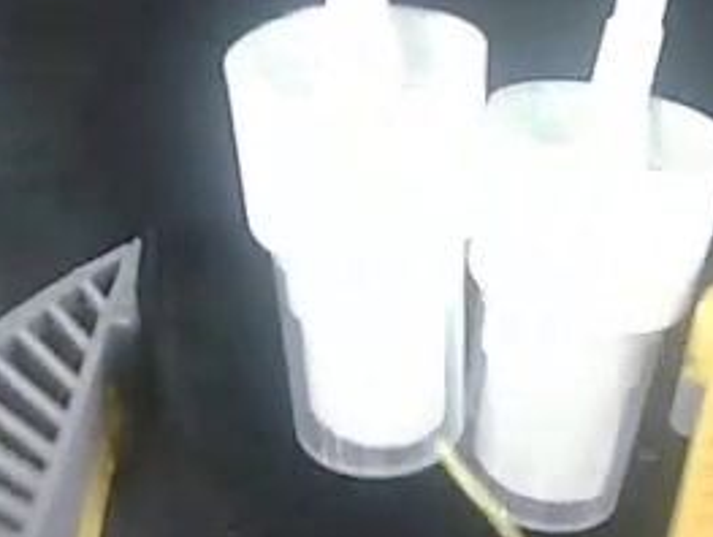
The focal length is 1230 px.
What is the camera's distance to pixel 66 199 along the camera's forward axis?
0.135 m

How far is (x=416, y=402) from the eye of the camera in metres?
0.125

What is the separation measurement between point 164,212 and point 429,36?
0.041 metres

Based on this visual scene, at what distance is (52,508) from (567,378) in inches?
1.96

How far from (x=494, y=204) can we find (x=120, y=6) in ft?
0.148

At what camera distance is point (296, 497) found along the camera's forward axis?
0.154 m

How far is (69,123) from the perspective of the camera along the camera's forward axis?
5.16 inches

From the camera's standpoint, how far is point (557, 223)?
0.369 feet

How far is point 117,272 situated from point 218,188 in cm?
1.5

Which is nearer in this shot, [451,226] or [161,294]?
[451,226]

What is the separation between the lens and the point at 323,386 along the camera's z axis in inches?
4.85

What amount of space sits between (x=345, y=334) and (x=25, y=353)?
30 millimetres

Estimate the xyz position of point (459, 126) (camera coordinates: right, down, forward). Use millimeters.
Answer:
(9, -13, 110)

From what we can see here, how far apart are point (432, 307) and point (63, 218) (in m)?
0.043

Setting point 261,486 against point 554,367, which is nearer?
point 554,367

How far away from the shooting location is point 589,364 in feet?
0.394

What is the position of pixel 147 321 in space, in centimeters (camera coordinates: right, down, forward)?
(-2.2, 0.6, 13.3)

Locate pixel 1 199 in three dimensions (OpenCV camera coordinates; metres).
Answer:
(-0.039, -0.007, 0.134)

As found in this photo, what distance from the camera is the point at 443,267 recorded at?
119mm

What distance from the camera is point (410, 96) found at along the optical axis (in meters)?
0.108
